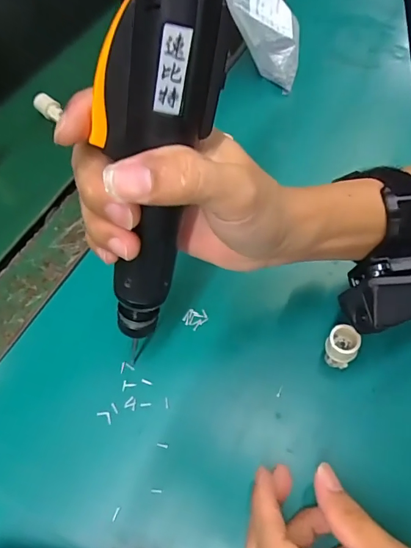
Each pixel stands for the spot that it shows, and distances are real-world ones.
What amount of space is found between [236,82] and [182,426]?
0.372 m

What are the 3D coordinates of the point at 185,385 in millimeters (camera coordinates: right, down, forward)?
(-13, 77, 300)

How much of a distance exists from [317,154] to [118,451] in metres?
0.443

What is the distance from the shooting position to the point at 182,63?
0.149m

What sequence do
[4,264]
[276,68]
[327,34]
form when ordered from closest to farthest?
1. [4,264]
2. [276,68]
3. [327,34]

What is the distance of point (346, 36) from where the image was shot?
0.486 meters

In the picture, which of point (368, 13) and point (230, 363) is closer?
point (230, 363)

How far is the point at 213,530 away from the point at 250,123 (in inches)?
17.04

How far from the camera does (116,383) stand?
0.299 meters

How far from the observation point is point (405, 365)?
29.1 cm

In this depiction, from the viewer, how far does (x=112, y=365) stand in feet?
1.004

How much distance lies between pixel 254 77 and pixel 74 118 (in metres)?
0.350

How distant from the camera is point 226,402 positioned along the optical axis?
0.965ft

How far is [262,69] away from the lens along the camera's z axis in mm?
446

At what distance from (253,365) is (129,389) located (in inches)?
3.46

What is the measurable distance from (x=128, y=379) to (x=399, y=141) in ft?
1.531

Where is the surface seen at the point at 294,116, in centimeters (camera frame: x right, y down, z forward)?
(10.8, -19.2, 51.2)

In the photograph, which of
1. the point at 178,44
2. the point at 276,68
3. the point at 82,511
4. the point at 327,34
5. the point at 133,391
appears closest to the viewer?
the point at 178,44

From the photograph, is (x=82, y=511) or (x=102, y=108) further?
(x=82, y=511)

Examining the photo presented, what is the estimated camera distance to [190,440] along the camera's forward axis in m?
0.283

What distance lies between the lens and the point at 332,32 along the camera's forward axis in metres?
0.496

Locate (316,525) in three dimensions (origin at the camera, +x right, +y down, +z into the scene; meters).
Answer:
(0.062, 0.140, 0.243)
